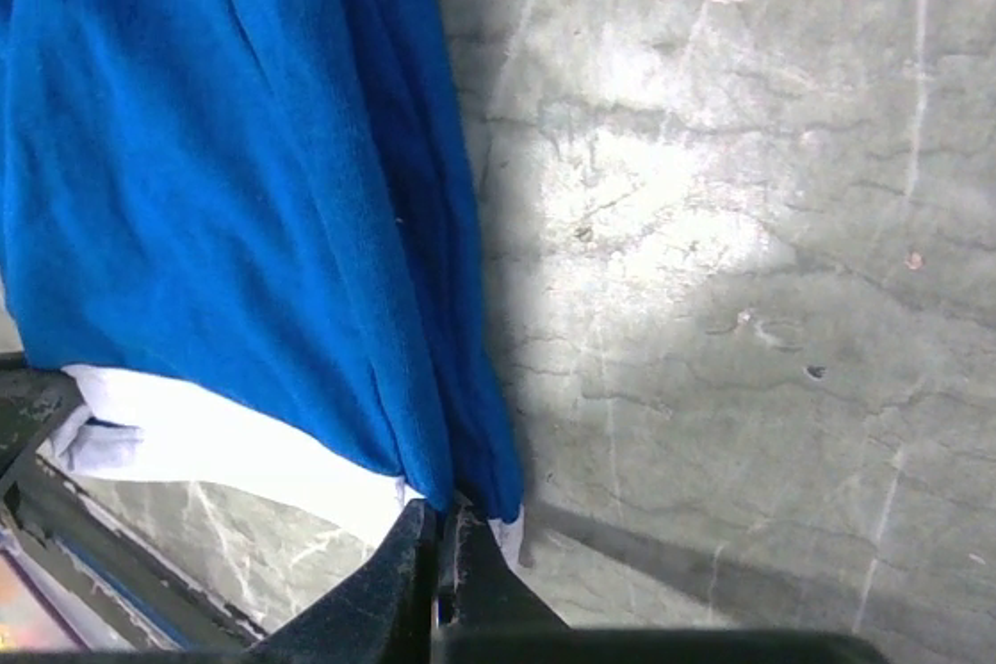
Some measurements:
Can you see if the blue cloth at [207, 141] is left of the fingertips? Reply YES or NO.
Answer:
YES
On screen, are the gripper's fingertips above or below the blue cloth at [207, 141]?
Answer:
below
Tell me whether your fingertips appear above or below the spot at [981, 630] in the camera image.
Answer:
above
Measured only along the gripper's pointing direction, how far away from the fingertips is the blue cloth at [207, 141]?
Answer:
around 0.051 m
